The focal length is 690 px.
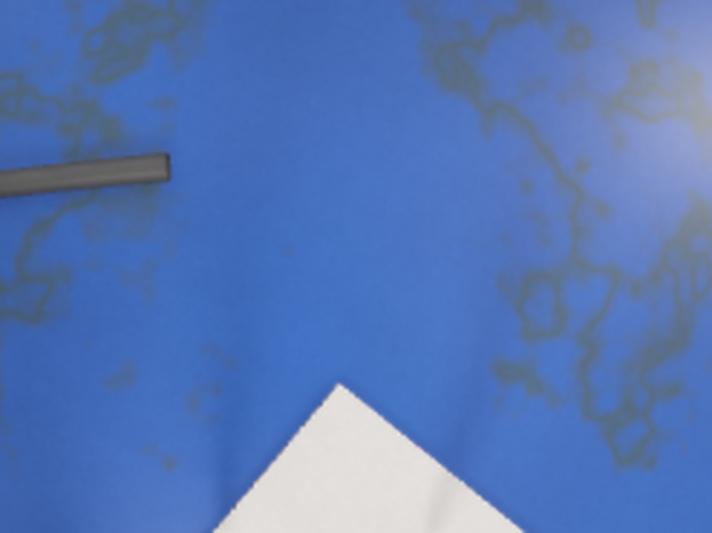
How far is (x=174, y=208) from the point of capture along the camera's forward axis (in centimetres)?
15.3

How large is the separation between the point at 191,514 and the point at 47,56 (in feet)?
0.381

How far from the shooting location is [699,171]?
6.47 inches

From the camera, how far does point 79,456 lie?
0.496ft

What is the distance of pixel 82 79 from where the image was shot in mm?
150

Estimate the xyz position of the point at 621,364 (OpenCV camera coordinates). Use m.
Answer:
(0.066, 0.023, 0.163)

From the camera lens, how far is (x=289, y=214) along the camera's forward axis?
15.5cm

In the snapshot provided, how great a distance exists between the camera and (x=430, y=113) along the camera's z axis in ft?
0.517

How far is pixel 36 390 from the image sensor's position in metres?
0.150

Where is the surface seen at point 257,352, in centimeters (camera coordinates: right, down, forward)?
(-2.2, 2.0, 15.5)

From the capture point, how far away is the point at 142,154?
0.498 feet

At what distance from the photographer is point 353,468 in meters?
0.155

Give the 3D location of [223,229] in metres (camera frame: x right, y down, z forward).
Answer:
(-0.030, -0.009, 0.154)

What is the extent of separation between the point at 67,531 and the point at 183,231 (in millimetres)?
80
